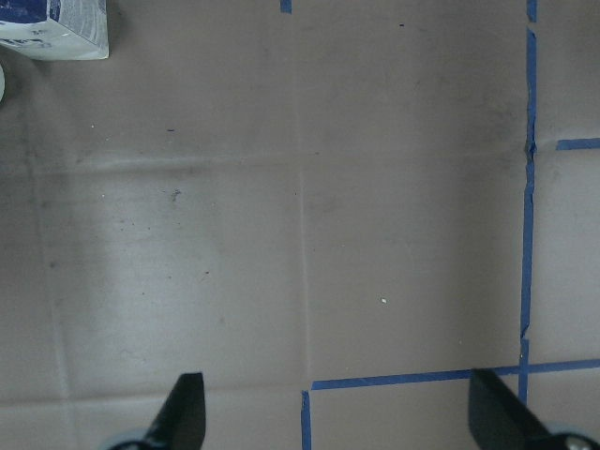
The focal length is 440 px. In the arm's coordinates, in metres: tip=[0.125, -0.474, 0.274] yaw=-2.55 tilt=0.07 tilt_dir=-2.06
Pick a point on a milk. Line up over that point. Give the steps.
Milk: pixel (52, 23)
Spot straight below the gripper: (299, 264)
Gap right in the picture ≈ -0.173 m
Gap up in the picture ≈ 0.194 m
Picture right, in the arm's axes = (cos(yaw), sin(yaw)) = (cos(-2.55), sin(-2.55)) = (-0.830, -0.558)
Picture up, in the arm's axes = (-sin(yaw), cos(yaw)) = (0.558, -0.830)
Move = gap right · picture right + gap up · picture up = -0.173 · (-0.830, -0.558) + 0.194 · (0.558, -0.830) = (0.252, -0.064) m
New position = tip + move = (0.125, -0.474) + (0.252, -0.064) = (0.377, -0.538) m
Distance to move = √(0.252² + (-0.064)²) = 0.260 m
Lined up already (within 0.02 m)? 0.260 ≥ 0.02, so no
